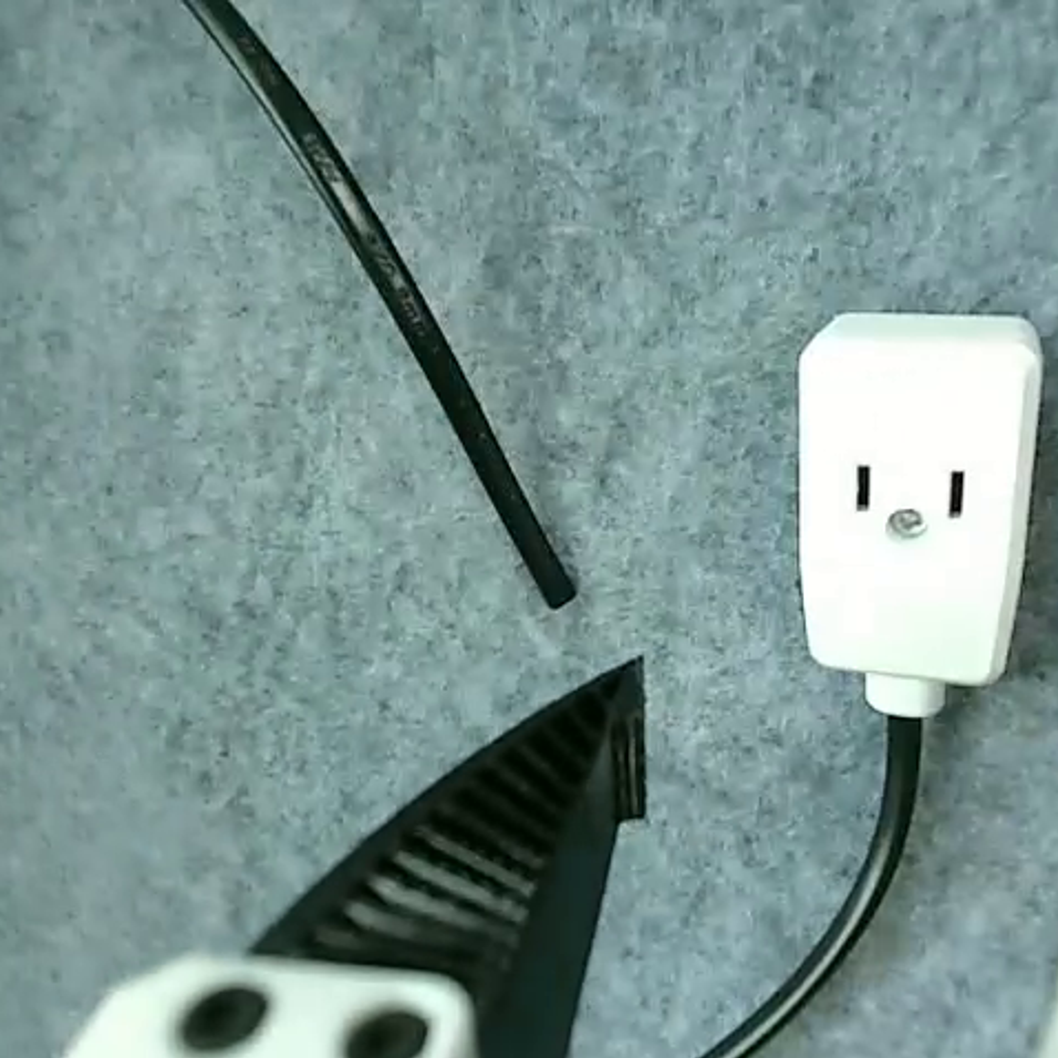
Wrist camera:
Measure the width of the white outlet socket from the image. 28 mm.
What's your best estimate of how long the white outlet socket is? 55 mm.
Give me the depth of the white outlet socket. 126 mm.
